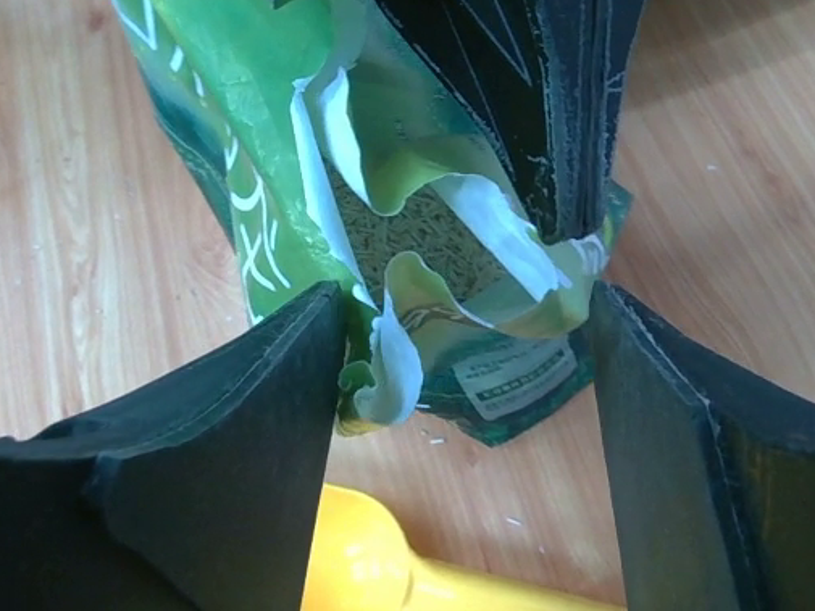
The yellow scoop at (365, 571) left of gripper? (Y/N)
Y
is the robot's hand on the left or right of the bag at (338, 155) in this shot?
Right
In image coordinates, must the yellow scoop at (365, 571) move up or down to reach the bag at (338, 155)?
Up
Would a robot that picked up the yellow scoop at (365, 571) and carried it to the bag at (338, 155) need to move it farther from the camera or closer to the camera?
Closer
